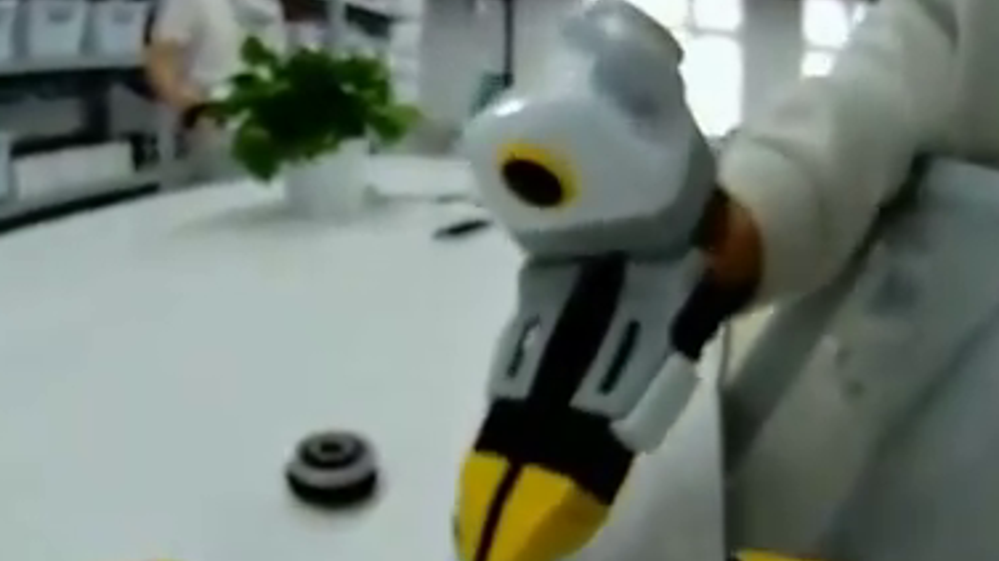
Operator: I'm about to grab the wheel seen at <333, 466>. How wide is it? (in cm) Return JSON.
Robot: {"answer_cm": 4.3}
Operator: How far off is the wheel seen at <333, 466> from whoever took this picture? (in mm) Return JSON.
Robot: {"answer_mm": 245}
